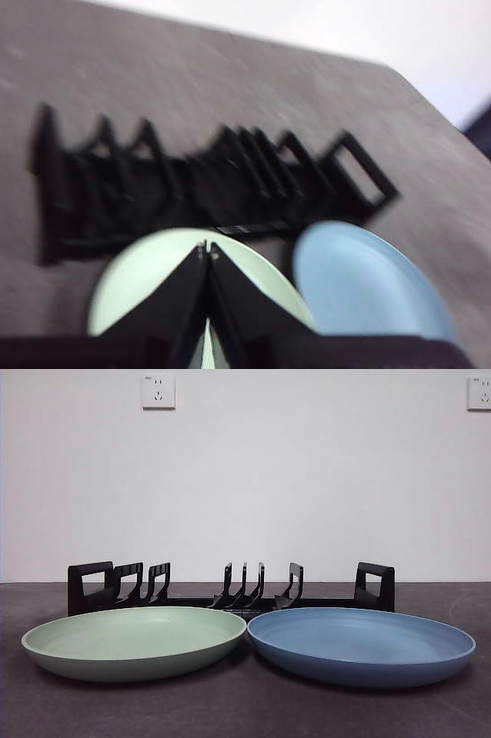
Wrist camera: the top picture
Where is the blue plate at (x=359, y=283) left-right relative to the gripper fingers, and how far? right 17.4 centimetres
